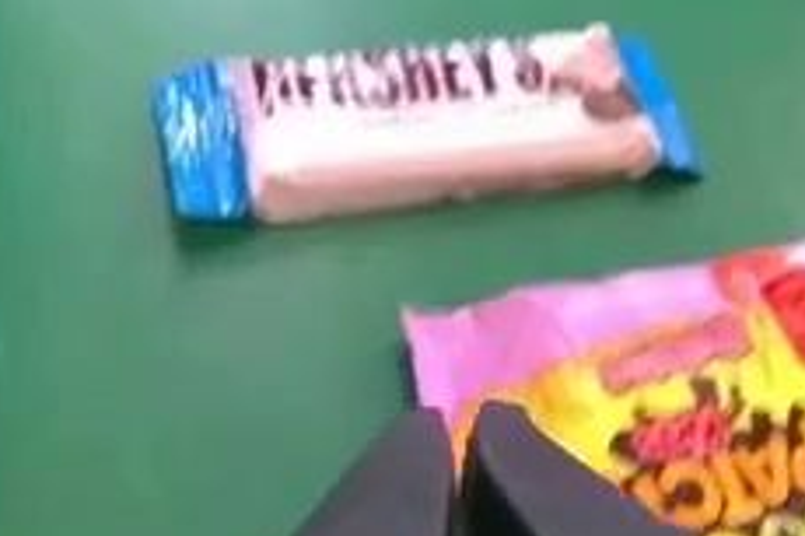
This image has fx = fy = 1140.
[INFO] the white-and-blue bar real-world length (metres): 0.094
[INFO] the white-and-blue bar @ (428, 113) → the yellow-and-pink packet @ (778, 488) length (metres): 0.081
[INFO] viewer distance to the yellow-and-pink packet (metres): 0.159
